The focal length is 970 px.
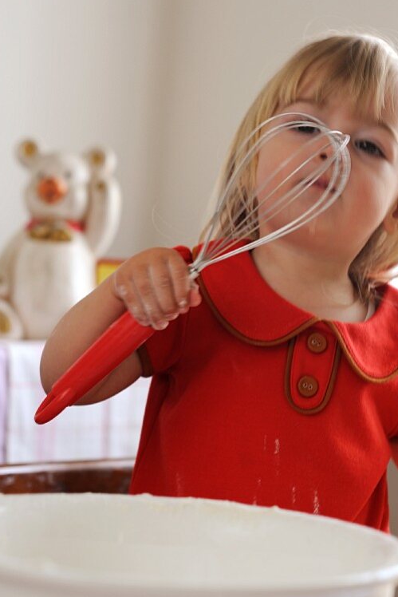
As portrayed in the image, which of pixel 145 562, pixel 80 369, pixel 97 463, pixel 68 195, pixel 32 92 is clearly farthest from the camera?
pixel 32 92

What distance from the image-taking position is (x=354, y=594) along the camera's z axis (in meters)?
0.26

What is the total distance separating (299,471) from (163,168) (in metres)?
1.42

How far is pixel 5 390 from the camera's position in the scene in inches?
52.2

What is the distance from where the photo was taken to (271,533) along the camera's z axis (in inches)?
14.3

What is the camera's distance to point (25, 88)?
72.2 inches

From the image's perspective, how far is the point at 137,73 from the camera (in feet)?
6.66

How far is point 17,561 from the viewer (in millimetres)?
249

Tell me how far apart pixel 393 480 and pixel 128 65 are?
3.30 ft

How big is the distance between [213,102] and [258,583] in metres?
1.79

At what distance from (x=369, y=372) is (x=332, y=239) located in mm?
115

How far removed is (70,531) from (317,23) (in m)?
1.53

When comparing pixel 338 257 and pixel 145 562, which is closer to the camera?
pixel 145 562

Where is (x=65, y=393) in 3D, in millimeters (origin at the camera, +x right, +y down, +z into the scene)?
(-71, 51, 519)

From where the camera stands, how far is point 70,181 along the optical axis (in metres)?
1.56

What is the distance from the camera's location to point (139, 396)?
4.87 ft

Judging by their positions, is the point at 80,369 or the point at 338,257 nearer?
the point at 80,369

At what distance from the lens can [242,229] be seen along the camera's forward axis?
0.84m

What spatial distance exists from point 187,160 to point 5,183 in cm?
41

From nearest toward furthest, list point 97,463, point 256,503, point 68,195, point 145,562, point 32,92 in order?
1. point 145,562
2. point 256,503
3. point 97,463
4. point 68,195
5. point 32,92

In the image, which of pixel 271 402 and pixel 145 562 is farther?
pixel 271 402

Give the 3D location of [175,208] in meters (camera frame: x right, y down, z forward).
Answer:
(-0.05, -0.19, 2.05)

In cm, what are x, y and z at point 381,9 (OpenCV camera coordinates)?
(30, -48, 162)
